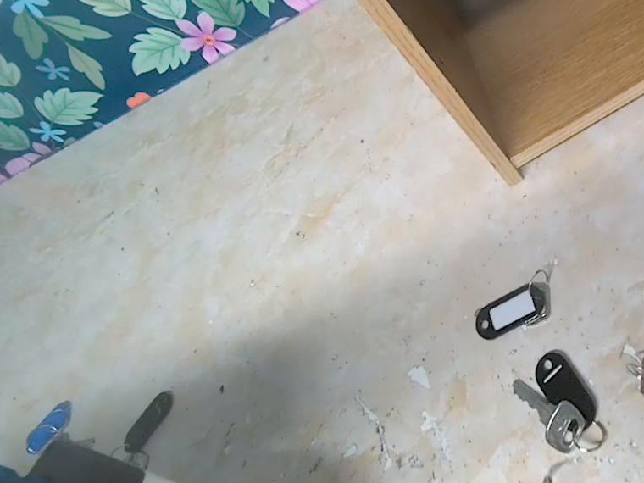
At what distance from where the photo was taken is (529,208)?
0.367 m

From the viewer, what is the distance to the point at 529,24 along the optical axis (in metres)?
0.417

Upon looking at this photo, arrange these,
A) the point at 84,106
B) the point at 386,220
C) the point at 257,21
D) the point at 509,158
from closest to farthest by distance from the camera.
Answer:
the point at 509,158, the point at 386,220, the point at 257,21, the point at 84,106

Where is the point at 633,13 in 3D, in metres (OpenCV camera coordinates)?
(0.212, -0.152, 0.357)

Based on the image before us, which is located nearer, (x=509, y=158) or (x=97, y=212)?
(x=509, y=158)

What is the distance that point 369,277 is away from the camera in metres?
0.438

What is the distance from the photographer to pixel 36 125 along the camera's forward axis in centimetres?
84.1

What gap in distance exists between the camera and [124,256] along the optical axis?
0.664 m

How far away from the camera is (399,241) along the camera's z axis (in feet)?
1.419

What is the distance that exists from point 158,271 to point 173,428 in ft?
0.504

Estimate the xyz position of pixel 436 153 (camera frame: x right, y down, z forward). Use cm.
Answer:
(8.9, -6.4, 44.2)

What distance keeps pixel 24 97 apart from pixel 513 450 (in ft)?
2.281

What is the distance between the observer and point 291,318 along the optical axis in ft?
1.563

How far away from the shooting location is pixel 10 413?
2.197 feet

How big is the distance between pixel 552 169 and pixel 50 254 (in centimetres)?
58.0

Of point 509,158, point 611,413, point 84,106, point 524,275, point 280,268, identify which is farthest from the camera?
point 84,106

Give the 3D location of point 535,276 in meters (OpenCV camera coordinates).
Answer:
(0.134, 0.021, 0.344)

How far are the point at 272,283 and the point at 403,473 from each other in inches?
7.88

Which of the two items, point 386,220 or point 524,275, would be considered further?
point 386,220

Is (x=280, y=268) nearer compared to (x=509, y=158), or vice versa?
(x=509, y=158)

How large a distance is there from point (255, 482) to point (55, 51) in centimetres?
51.3

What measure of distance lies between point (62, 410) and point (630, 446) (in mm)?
510

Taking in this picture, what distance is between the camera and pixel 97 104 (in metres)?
0.805
